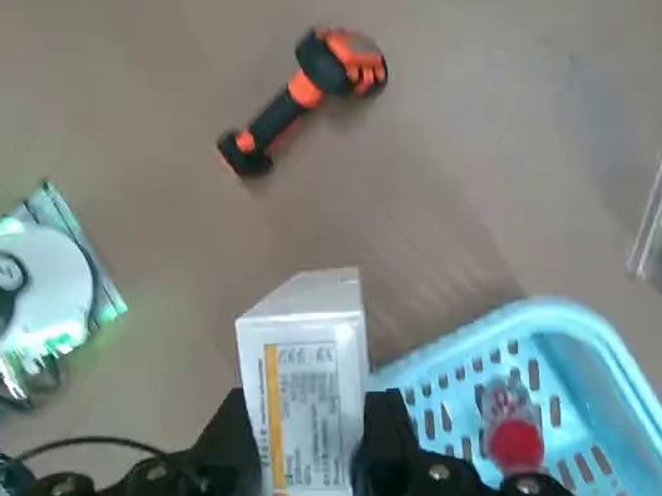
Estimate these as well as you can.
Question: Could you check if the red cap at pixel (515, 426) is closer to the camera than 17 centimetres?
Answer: No.

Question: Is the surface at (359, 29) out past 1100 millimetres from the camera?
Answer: No.

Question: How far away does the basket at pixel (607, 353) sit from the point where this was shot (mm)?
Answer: 339 millimetres.

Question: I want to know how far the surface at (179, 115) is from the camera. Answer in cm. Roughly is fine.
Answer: 60 centimetres.

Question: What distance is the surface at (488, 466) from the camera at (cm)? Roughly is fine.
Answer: 54 centimetres.

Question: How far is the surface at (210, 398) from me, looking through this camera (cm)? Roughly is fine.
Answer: 63 centimetres.

